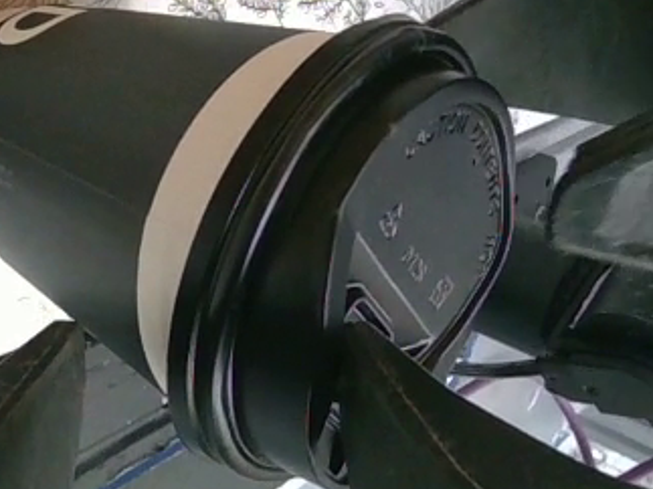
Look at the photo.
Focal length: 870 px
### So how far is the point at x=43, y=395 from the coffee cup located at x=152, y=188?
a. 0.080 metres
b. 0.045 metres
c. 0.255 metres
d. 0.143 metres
b.

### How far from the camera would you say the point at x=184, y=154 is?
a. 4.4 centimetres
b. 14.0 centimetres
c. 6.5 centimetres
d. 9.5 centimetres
b.

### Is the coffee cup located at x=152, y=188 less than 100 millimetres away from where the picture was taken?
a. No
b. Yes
a.

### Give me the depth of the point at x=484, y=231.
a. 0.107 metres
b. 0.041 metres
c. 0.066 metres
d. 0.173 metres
d.

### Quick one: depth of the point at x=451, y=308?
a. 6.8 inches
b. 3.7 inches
a.

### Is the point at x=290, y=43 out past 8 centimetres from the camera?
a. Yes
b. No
a.

